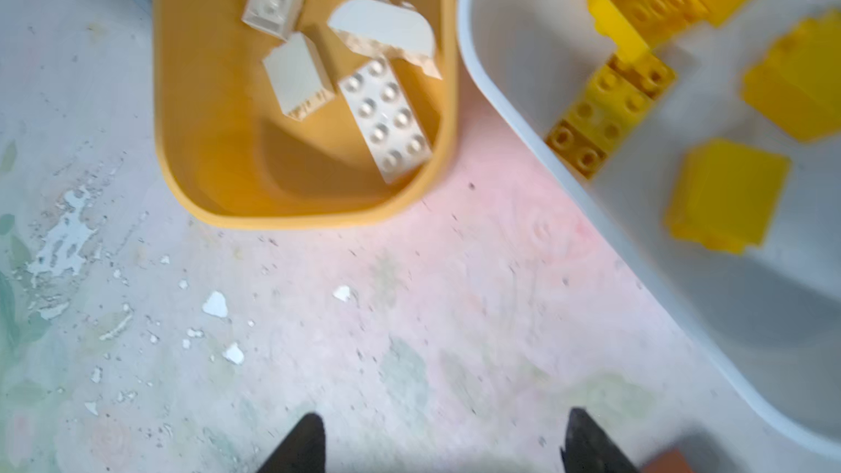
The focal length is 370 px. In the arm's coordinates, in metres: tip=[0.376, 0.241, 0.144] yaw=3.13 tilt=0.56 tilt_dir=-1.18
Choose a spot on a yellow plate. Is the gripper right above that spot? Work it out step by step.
Yellow plate: pixel (257, 170)
Spot straight below the gripper: (485, 317)
Error right in the image ≈ -0.151 m
Error up in the image ≈ 0.086 m
Image right, in the arm's axes = (cos(yaw), sin(yaw)) = (cos(3.13), sin(3.13)) = (-1.000, 0.012)
Image up, in the arm's axes = (-sin(yaw), cos(yaw)) = (-0.012, -1.000)
Move = error right × image right + error up × image up = -0.151 × (-1.000, 0.012) + 0.086 × (-0.012, -1.000) = (0.150, -0.088) m
New position = tip + move = (0.376, 0.241) + (0.150, -0.088) = (0.526, 0.153) m
Distance to move = √(0.150² + (-0.088)²) = 0.174 m
Lined up (within 0.02 m)? 0.174 ≥ 0.02, so no
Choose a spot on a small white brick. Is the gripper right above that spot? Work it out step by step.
Small white brick: pixel (375, 95)
Spot straight below the gripper: (485, 317)
Error right in the image ≈ -0.052 m
Error up in the image ≈ 0.115 m
Image right, in the arm's axes = (cos(yaw), sin(yaw)) = (cos(3.13), sin(3.13)) = (-1.000, 0.012)
Image up, in the arm's axes = (-sin(yaw), cos(yaw)) = (-0.012, -1.000)
Move = error right × image right + error up × image up = -0.052 × (-1.000, 0.012) + 0.115 × (-0.012, -1.000) = (0.051, -0.116) m
New position = tip + move = (0.376, 0.241) + (0.051, -0.116) = (0.427, 0.125) m
Distance to move = √(0.051² + (-0.116)²) = 0.127 m
Lined up (within 0.02 m)? 0.127 ≥ 0.02, so no
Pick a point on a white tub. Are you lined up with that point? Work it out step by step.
White tub: pixel (822, 320)
Spot straight below the gripper: (485, 317)
Error right in the image ≈ 0.165 m
Error up in the image ≈ 0.007 m
Image right, in the arm's axes = (cos(yaw), sin(yaw)) = (cos(3.13), sin(3.13)) = (-1.000, 0.012)
Image up, in the arm's axes = (-sin(yaw), cos(yaw)) = (-0.012, -1.000)
Move = error right × image right + error up × image up = 0.165 × (-1.000, 0.012) + 0.007 × (-0.012, -1.000) = (-0.165, -0.005) m
New position = tip + move = (0.376, 0.241) + (-0.165, -0.005) = (0.211, 0.236) m
Distance to move = √((-0.165)² + (-0.005)²) = 0.165 m
Lined up (within 0.02 m)? 0.165 ≥ 0.02, so no
